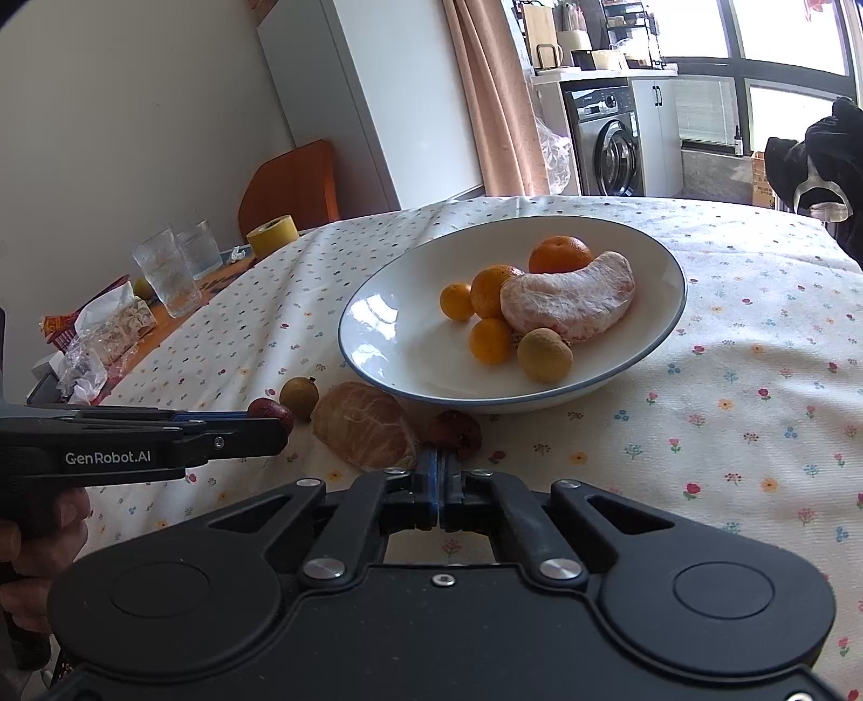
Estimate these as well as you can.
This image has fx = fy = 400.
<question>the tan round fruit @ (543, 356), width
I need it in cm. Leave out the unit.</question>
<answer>2.5</answer>
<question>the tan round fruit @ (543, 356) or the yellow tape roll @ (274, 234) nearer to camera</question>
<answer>tan round fruit</answer>
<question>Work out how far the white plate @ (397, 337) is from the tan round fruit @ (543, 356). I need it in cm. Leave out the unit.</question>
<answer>10.6</answer>
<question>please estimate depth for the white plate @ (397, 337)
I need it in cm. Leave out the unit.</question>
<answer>26.1</answer>
